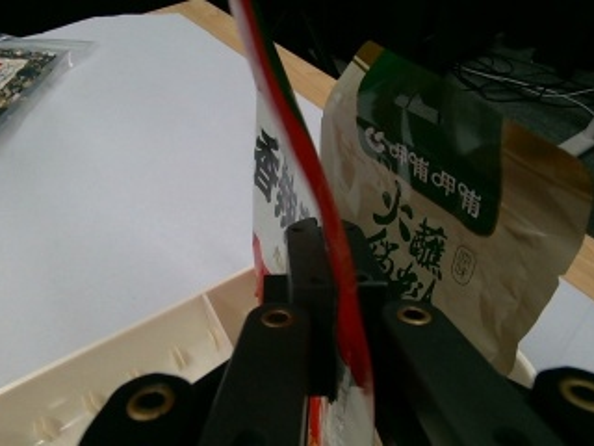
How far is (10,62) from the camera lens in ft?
1.550

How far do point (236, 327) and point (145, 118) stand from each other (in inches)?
10.85

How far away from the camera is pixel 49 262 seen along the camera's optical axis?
0.981 ft

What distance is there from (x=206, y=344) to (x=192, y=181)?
0.164 m

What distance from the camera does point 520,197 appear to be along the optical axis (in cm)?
11.8

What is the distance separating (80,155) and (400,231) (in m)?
0.330

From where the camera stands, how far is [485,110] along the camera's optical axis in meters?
0.121

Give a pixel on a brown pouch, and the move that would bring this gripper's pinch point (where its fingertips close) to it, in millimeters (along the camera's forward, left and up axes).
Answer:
(459, 231), offset (37, -54, 4)

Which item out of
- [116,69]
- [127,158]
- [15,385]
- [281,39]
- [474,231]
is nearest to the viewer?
[474,231]

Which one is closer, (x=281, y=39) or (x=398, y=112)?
(x=398, y=112)

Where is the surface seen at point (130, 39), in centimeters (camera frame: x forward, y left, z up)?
(53.9, 22.6, 24.9)

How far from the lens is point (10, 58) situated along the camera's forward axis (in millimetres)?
479

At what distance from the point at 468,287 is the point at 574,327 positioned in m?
0.172

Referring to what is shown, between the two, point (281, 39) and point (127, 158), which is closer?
point (127, 158)

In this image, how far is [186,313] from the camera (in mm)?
220

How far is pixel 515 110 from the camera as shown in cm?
160.5

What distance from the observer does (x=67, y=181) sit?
1.171ft

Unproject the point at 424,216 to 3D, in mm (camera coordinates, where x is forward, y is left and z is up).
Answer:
(166, -52, 3)
